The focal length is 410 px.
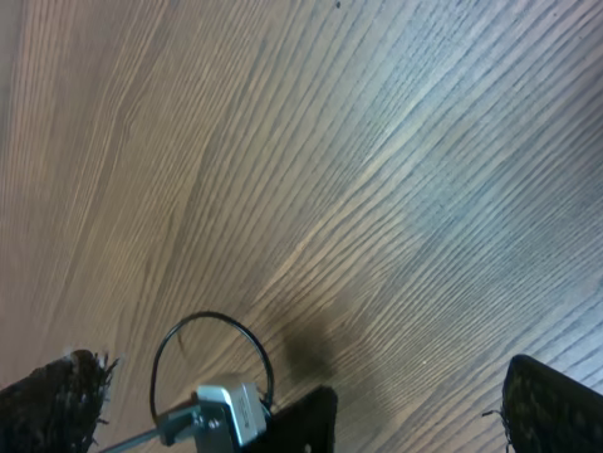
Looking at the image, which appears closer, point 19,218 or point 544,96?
point 544,96

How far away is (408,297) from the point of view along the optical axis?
0.319 m

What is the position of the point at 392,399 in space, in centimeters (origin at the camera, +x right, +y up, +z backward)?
(8.0, -15.2, -35.6)

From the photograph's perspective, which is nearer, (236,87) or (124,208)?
(236,87)

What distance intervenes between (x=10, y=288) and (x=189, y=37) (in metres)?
0.493

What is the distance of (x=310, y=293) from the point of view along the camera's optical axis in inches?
14.16

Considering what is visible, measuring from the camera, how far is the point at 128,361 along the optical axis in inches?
20.47

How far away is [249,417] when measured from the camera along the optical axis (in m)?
0.276

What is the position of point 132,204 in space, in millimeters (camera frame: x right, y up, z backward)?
(-176, 23, -427)

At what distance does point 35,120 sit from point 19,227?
6.41 inches

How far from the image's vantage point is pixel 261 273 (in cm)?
37.8

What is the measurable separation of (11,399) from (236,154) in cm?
29.6

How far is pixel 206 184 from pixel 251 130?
0.238ft

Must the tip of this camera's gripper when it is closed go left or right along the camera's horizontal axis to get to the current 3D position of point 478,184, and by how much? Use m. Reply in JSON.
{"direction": "right", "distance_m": 0.117}

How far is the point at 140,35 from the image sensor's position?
1.171 ft

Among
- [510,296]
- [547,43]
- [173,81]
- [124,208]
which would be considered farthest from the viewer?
[124,208]

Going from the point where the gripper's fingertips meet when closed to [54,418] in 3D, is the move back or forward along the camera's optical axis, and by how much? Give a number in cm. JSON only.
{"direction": "back", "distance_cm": 1.8}

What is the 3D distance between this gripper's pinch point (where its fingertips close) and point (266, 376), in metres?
0.345

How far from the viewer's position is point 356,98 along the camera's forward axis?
0.289 meters

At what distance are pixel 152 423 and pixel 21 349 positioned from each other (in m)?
0.274

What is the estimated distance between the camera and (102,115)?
1.336 ft

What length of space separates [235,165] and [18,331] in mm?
518

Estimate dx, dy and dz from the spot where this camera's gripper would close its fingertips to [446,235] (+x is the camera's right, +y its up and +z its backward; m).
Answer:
(0.103, 0.028, -0.195)

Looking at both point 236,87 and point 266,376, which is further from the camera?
point 266,376

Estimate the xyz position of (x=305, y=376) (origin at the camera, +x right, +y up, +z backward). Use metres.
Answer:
(0.005, -0.145, -0.393)

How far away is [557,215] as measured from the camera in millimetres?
255

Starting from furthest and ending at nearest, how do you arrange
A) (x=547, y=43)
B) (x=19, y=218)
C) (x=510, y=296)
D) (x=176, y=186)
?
(x=19, y=218) > (x=176, y=186) > (x=510, y=296) > (x=547, y=43)
